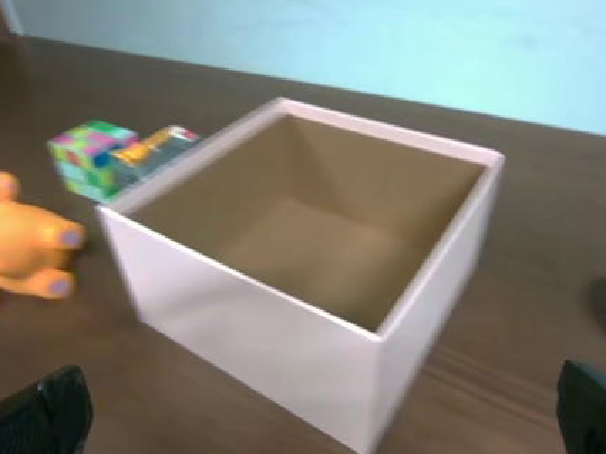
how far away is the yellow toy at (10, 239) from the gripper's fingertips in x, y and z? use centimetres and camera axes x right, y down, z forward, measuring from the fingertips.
(-21.6, -2.2, 23.5)
